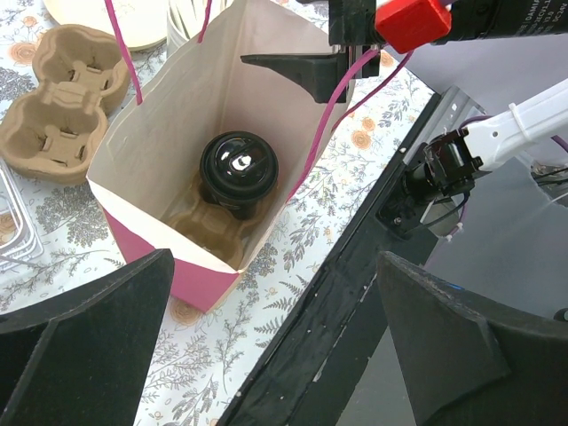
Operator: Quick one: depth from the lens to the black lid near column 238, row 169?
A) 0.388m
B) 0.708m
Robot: A
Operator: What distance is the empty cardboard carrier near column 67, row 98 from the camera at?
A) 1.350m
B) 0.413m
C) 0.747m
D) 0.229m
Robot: B
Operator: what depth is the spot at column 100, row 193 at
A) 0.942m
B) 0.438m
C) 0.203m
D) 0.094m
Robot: C
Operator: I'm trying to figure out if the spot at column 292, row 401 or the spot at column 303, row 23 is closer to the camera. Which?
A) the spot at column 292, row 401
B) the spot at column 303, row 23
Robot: B
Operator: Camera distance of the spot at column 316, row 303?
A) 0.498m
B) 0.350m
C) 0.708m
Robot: A
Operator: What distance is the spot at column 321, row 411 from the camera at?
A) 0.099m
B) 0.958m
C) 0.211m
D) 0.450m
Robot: D
